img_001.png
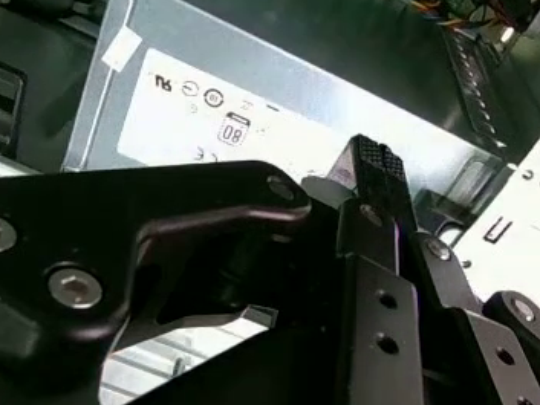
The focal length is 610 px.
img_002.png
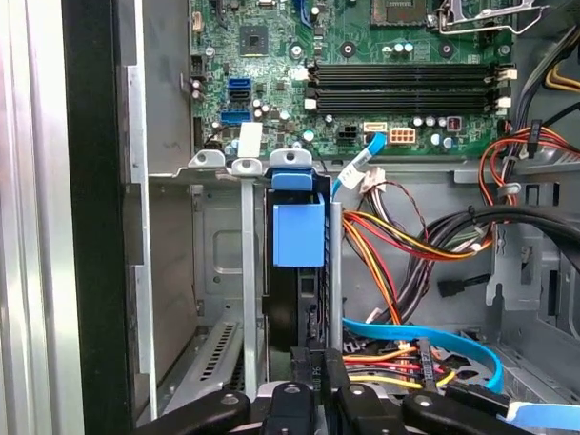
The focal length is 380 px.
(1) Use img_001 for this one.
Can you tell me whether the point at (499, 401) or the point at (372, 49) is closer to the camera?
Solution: the point at (499, 401)
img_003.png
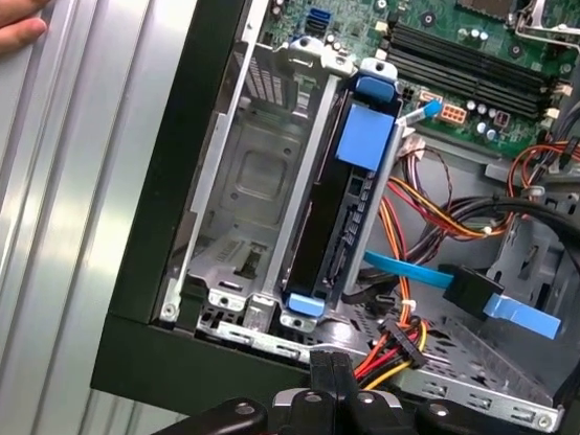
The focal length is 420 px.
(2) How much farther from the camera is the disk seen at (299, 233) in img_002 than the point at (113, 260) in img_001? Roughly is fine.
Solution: 3 inches
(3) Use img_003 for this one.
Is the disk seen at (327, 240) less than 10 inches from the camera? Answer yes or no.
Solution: yes
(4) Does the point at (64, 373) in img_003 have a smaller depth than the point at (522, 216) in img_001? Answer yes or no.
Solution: no
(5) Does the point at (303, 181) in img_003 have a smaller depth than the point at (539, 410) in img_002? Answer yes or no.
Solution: no
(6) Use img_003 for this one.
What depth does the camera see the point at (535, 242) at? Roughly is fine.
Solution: around 12 inches
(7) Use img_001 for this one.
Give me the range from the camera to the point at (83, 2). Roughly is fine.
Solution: around 14 inches
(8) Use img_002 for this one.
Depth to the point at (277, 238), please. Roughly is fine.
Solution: around 6 inches
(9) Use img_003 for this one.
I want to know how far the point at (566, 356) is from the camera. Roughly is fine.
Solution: around 10 inches
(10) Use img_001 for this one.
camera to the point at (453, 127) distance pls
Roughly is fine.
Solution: around 8 inches
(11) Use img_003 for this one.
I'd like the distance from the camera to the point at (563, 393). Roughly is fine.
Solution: around 9 inches
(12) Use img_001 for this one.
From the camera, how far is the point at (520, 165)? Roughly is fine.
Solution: around 7 inches
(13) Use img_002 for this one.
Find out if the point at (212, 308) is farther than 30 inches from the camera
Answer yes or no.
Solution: no
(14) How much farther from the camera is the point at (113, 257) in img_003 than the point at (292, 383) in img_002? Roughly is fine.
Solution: 9 inches
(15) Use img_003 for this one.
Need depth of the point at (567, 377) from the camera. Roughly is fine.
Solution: around 9 inches
